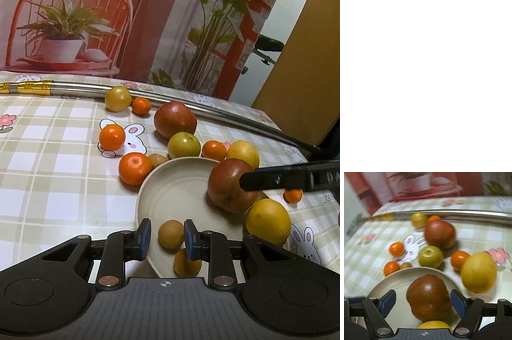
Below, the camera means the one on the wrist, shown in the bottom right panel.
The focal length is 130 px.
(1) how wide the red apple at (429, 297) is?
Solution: 46 millimetres.
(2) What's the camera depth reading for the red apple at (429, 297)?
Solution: 137 millimetres.
